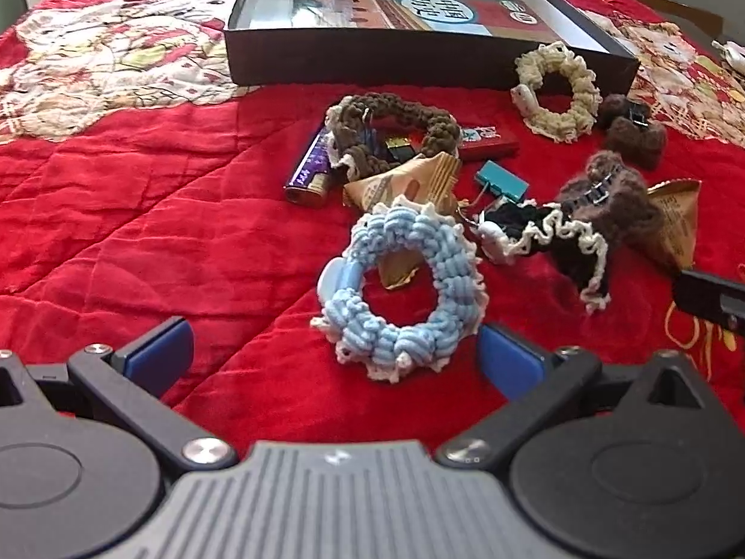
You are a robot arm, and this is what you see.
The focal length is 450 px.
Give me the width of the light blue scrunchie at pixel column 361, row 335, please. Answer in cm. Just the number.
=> 5.7
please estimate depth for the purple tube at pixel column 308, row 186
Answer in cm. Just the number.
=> 21.4
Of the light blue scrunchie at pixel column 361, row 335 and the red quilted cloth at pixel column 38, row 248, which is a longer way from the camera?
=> red quilted cloth
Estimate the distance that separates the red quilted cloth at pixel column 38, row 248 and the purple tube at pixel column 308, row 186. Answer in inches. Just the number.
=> 5.6
